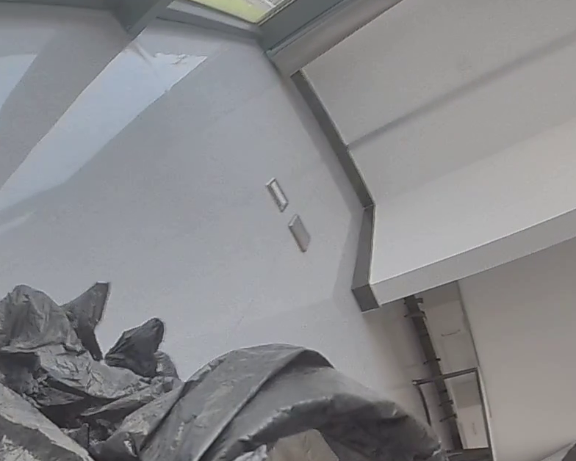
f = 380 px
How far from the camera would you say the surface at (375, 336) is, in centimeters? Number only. 192.6
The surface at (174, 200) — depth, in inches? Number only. 33.4
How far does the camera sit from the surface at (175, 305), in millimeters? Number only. 705
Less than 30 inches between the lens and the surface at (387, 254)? no
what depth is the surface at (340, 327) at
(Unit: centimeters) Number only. 149.5
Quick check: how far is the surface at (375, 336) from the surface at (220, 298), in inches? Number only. 50.6
